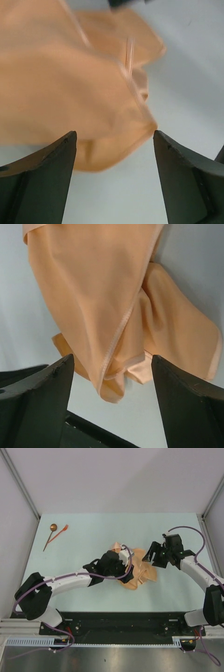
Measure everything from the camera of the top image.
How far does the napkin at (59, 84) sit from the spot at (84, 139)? About 0.072 m
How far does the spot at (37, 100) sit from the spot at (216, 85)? About 0.267 m
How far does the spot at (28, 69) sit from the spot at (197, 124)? About 0.245 m
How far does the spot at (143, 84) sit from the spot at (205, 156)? About 0.147 m
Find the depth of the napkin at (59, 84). About 0.206 m
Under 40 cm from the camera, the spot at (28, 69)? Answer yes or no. Yes
